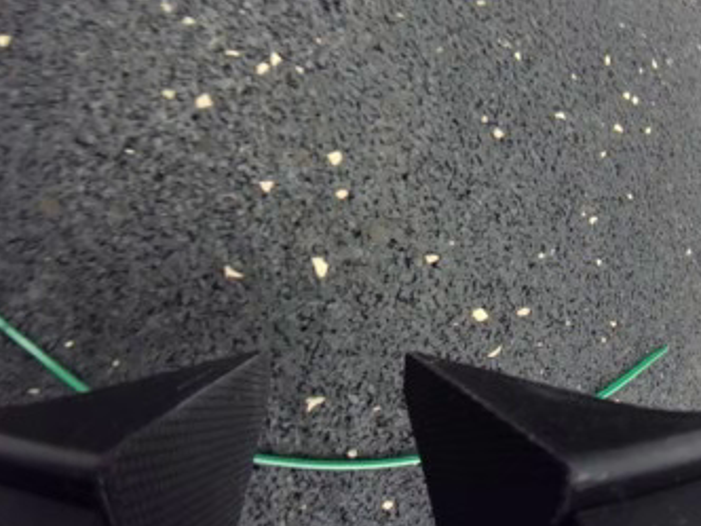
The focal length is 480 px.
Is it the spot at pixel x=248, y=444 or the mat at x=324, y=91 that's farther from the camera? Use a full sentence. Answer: Given the spot at pixel x=248, y=444 and the mat at x=324, y=91, the farther one from the lens is the mat at x=324, y=91.
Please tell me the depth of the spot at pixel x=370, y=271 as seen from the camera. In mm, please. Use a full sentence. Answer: Relative to the camera, the spot at pixel x=370, y=271 sits at a depth of 147 millimetres.
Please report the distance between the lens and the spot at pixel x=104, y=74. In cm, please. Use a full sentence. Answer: The range from the camera to the spot at pixel x=104, y=74 is 11.8 centimetres.
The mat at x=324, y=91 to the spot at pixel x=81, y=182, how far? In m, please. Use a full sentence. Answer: The real-world distance between the mat at x=324, y=91 and the spot at pixel x=81, y=182 is approximately 0.077 metres.
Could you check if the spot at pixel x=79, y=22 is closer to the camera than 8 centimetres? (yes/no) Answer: No
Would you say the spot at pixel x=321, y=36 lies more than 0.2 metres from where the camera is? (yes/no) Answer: No
